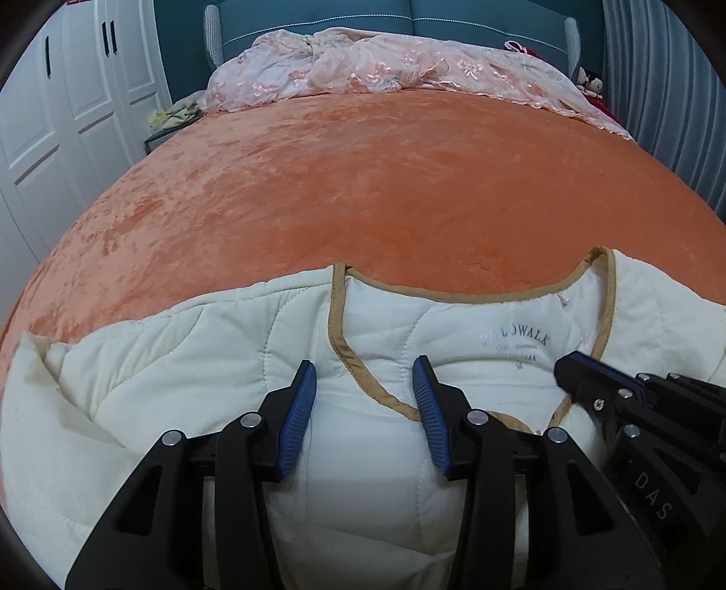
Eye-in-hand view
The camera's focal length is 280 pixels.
**Report the point-to-point distance between the cream quilted jacket at column 190, row 376 and the bed at column 363, row 181. Answer in cm. Round it. Leave out the unit.**
20

**How far from the surface at column 320, row 475 is the surface at column 306, row 271? Answer in cm. Round it. Leave out the unit.**
11

**What's the z-distance of the bed at column 363, row 181 from the camera? Answer in cm. Round it. Leave out the unit.**
22

**How far into the scene is the cream quilted jacket at column 190, row 376, counting from the camera? Answer in cm. Round it. Leave out the unit.**
10

**How far away does the surface at column 306, row 291 sit from the point where this was shot? Answer in cm. Round it. Leave out the unit.**
14

